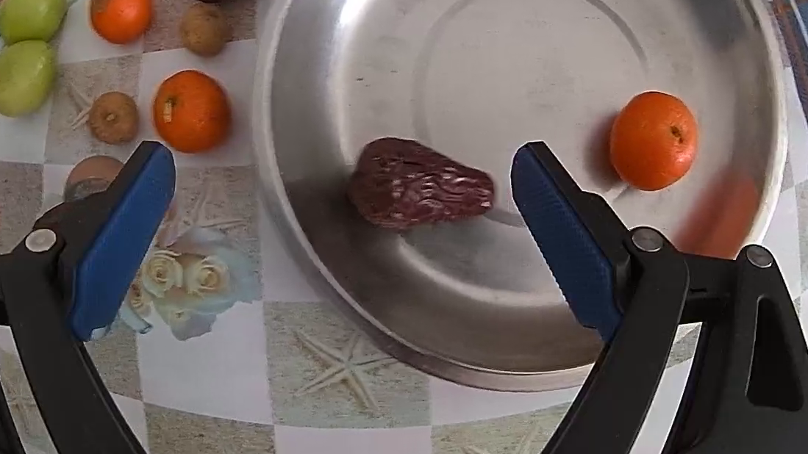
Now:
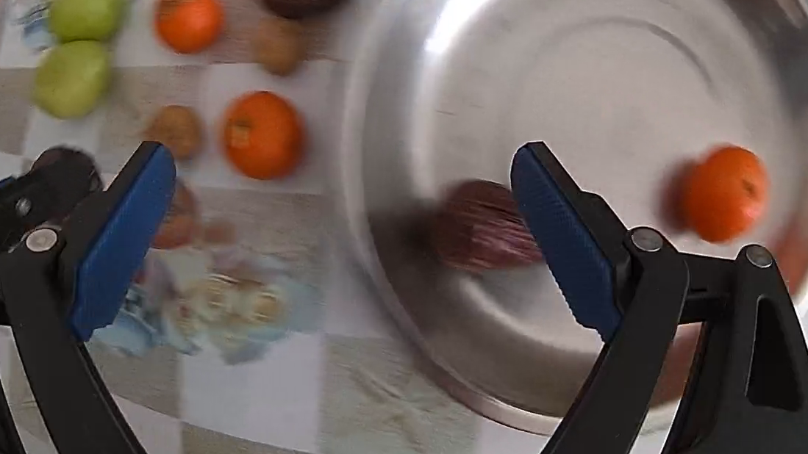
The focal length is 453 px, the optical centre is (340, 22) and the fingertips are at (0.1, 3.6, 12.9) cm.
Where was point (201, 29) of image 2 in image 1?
[132, 19]
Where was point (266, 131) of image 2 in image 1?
[190, 105]
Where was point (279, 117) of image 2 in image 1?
[202, 93]
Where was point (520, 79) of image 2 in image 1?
[432, 44]
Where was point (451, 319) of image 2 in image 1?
[380, 277]
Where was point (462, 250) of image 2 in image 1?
[382, 206]
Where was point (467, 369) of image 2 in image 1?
[406, 329]
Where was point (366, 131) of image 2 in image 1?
[282, 101]
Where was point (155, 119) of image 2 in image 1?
[94, 107]
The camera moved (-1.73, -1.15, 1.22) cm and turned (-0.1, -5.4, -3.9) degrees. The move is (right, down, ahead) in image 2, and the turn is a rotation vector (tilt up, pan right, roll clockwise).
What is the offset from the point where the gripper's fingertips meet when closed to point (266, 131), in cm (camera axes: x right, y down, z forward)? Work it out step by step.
Match in image 1: (190, 105)
Lens distortion: small
Corrected for the turn = (190, 105) rotated by (0.1, 5.4, 3.9) degrees = (231, 93)
Disparity in y = 93 - 131 = -38 px
Pixels from centre = 93 - 22 = 71 px
Depth = (focal length * move down - pixels from centre * move ahead) / disparity = (453 * (-1.15) - 71 * 1.22) / (-38) = (-520.95 - 86.62) / (-38) = -607.57 / (-38) = 16.0 cm
Right of the camera ≈ -2.7 cm
Down from the camera ≈ 4.0 cm
From the fingertips = (right, down, depth) - fingertips = (-2.7, 4.0, 16.0) - (0.1, 3.6, 12.9) = (-2.8, 0.4, 3.1) cm
Would the fingertips close on that exact spot? no
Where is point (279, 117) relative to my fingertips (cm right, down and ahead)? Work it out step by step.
Match in image 1: (202, 93)
Lens distortion: too large to triangulate
Estimated depth ≈ 16.9 cm
Right of the camera = (x - centre x) * depth / focal length = (279 - 340) * 16.9 / 453 = -2.3 cm
Down from the camera = (y - centre y) * depth / focal length = (117 - 22) * 16.9 / 453 = 3.5 cm
From the fingertips = (right, down, depth) - fingertips = (-2.3, 3.5, 16.9) - (0.1, 3.6, 12.9) = (-2.4, -0.1, 4.0) cm
Would the fingertips close on that exact spot? no
